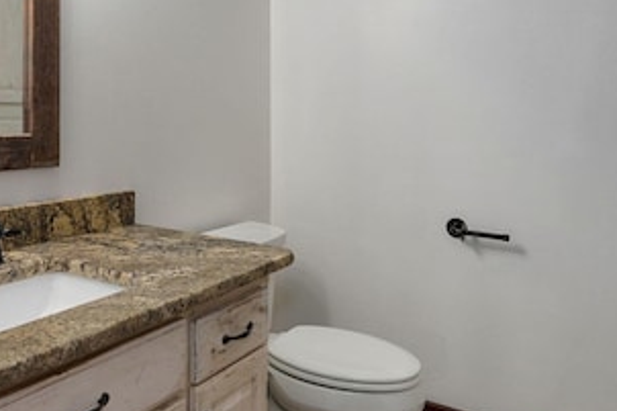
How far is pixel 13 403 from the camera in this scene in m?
0.89

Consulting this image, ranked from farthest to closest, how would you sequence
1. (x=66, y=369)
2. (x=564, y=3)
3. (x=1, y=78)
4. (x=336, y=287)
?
(x=336, y=287), (x=564, y=3), (x=1, y=78), (x=66, y=369)

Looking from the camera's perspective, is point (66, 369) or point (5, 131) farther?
point (5, 131)

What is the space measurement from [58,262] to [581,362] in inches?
68.2

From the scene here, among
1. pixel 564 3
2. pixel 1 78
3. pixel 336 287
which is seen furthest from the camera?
pixel 336 287

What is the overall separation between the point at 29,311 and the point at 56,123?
20.8 inches

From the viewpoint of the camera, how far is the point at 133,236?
5.41ft

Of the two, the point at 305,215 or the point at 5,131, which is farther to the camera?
the point at 305,215

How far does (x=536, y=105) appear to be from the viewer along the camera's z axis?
211cm

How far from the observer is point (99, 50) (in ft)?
5.48

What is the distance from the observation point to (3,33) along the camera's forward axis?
4.60 feet

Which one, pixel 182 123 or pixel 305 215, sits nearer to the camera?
pixel 182 123

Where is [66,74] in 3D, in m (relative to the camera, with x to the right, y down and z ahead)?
(-0.70, -0.37, 1.59)

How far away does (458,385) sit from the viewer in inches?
93.8

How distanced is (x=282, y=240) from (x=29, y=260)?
1080 millimetres

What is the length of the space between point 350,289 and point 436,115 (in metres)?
0.79

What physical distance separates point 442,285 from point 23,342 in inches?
67.7

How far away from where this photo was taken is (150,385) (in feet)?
3.82

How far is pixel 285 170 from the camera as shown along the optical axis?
2.60m

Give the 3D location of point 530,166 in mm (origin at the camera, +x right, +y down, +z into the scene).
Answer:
(755, -149, 2151)

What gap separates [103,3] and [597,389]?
6.63 ft

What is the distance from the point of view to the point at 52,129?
5.05 feet

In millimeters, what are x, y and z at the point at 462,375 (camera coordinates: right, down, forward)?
(549, 602, 2369)
